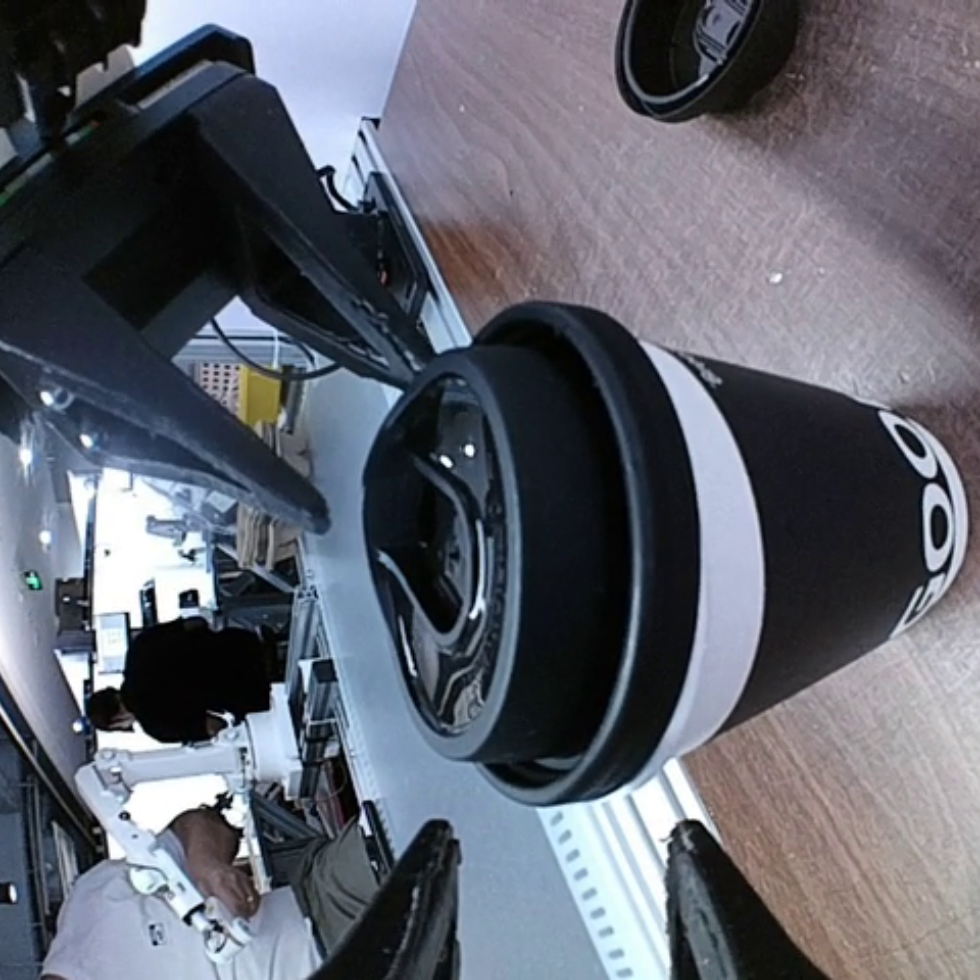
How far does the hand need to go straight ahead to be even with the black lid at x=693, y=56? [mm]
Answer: Along the tool axis, the black lid at x=693, y=56 sits beyond the tool tip by 206 mm.
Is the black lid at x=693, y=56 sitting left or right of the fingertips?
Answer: For alignment with the black lid at x=693, y=56, the direction of travel is right.
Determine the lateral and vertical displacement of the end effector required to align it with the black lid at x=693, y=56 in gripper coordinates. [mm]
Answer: To line the gripper up with the black lid at x=693, y=56 in its own frame, it should move 51 mm right and 145 mm up.
